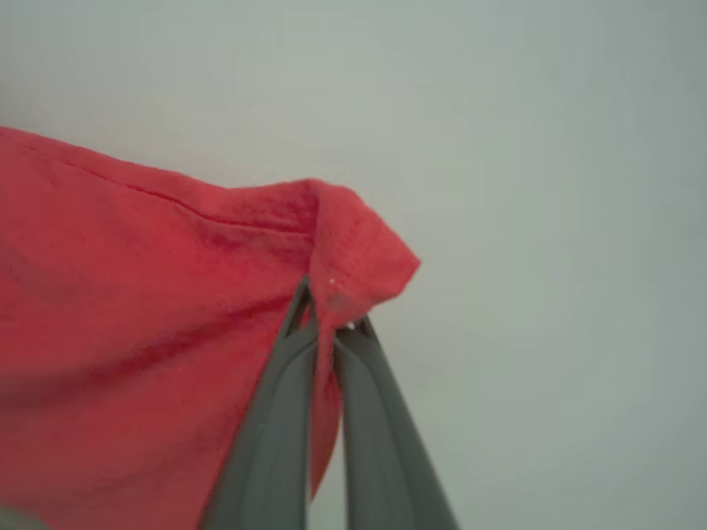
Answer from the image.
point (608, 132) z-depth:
22 centimetres.
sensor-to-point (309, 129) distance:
21 centimetres.
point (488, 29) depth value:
21 centimetres.
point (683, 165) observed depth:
22 centimetres.
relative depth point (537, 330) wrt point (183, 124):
4 centimetres.
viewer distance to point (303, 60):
21 centimetres.
